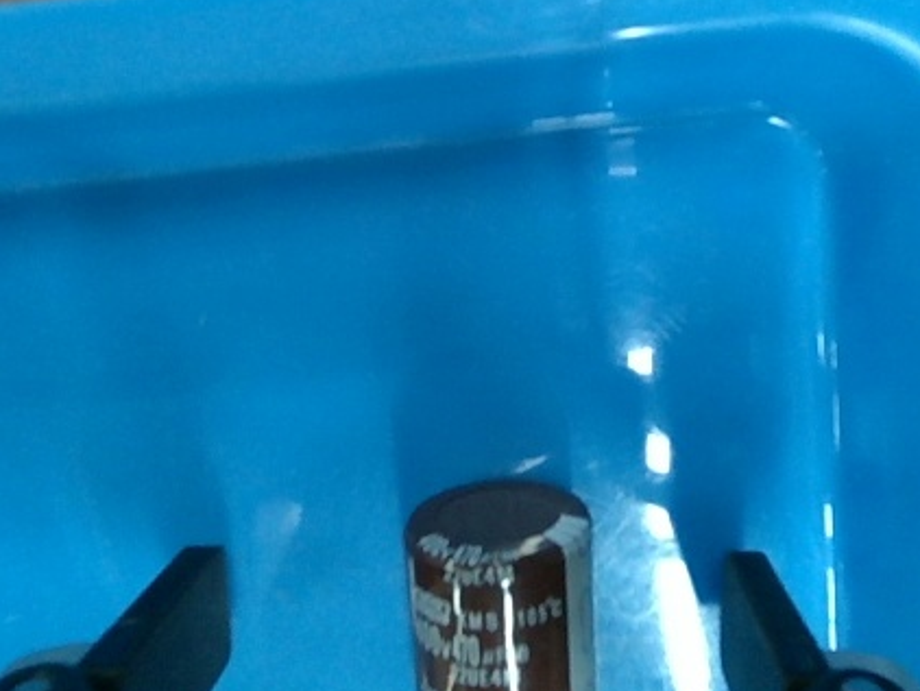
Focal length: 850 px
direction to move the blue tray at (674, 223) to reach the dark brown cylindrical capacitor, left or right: left
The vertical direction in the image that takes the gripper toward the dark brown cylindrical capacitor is up.
